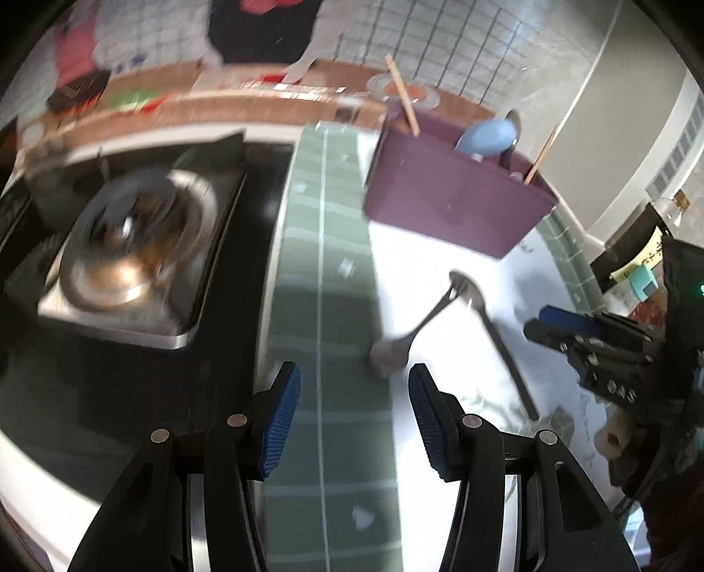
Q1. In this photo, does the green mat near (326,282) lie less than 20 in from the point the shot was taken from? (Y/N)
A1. Y

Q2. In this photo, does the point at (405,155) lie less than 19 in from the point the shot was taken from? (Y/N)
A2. Y

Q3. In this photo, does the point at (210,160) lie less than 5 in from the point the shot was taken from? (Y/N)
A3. N

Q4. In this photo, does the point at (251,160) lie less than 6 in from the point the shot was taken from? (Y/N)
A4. N

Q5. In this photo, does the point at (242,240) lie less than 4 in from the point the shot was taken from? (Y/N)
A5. N

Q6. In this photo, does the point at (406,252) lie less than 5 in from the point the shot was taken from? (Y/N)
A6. N

